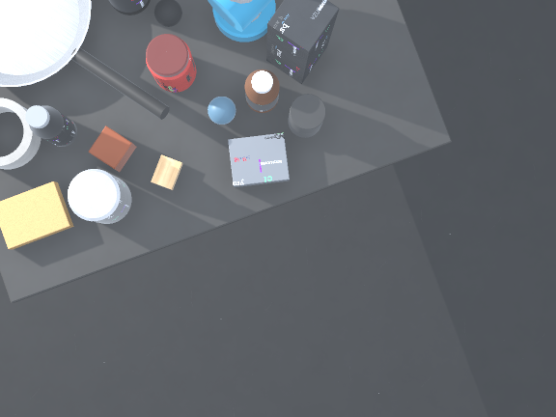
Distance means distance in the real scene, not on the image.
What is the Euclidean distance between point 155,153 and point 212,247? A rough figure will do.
0.7 m.

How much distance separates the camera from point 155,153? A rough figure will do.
1.3 m.

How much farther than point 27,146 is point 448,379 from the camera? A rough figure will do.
0.7 m.

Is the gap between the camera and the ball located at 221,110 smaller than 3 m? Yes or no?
Yes.

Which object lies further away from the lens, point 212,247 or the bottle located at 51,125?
Point 212,247.

